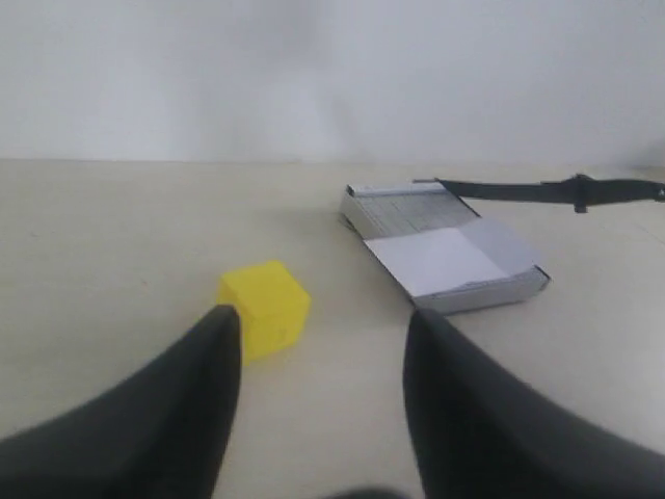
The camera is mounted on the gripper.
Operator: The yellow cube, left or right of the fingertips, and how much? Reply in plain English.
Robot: The left/right gap between the gripper fingers and the yellow cube measures 4.6 cm to the left.
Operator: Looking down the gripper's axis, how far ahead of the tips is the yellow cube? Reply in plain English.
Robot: The forward offset of the yellow cube from the gripper's fingertips along the gripper's axis is 28.0 cm.
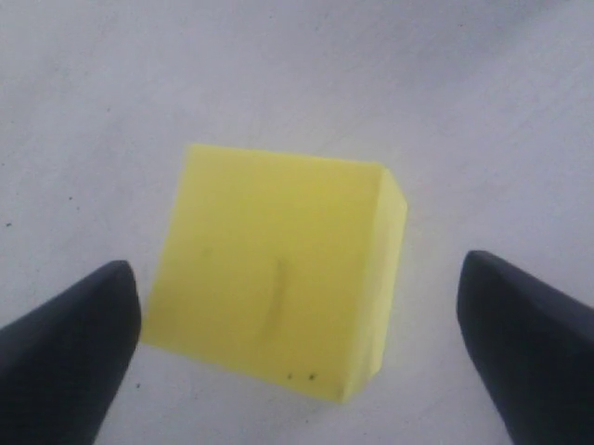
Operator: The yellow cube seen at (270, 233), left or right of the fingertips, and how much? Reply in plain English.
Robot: The left/right gap between the gripper fingers and the yellow cube measures 0.5 cm to the left.
